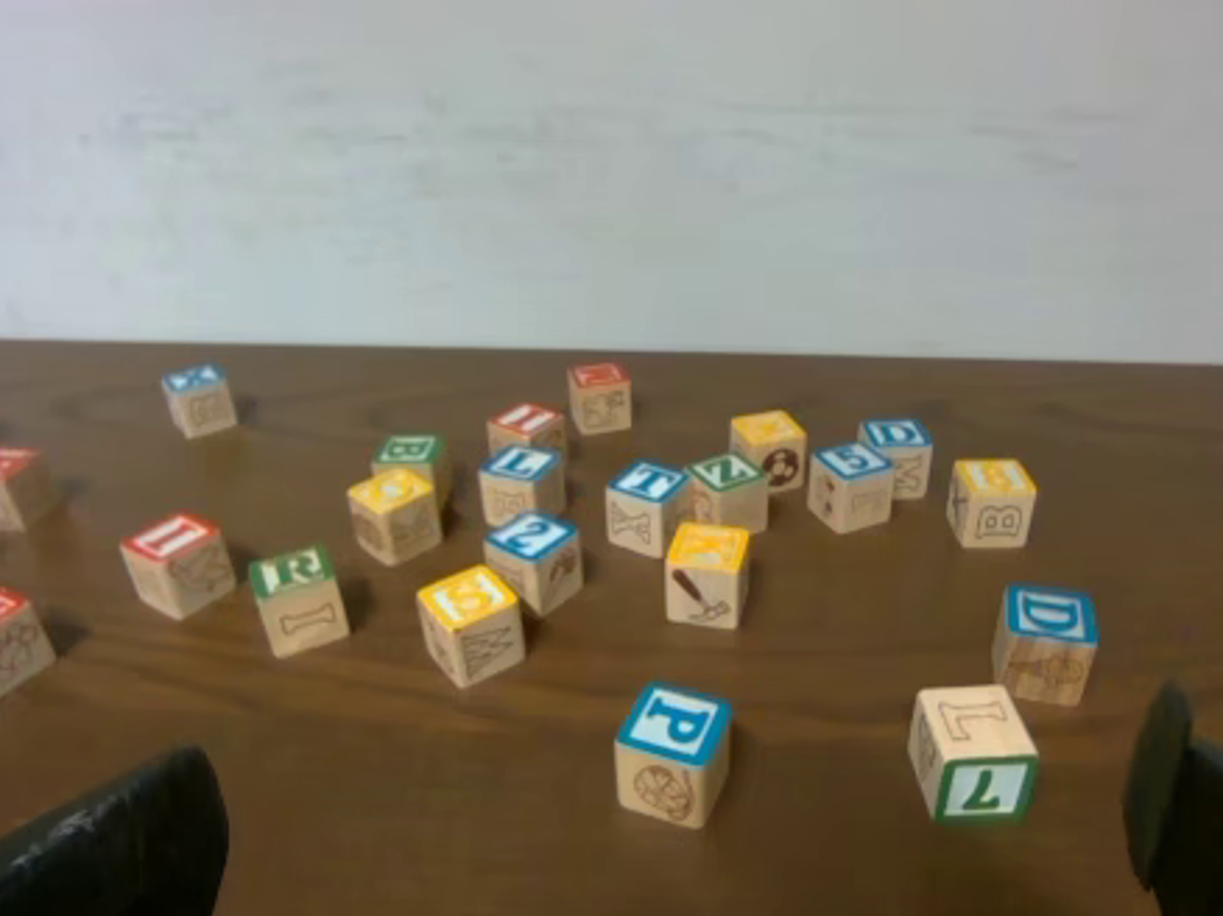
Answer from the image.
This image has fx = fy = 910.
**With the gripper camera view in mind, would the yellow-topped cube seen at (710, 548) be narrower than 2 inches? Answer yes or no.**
yes

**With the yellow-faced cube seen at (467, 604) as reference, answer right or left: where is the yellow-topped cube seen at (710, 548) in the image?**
right

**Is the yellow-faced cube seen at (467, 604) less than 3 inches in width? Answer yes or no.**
yes

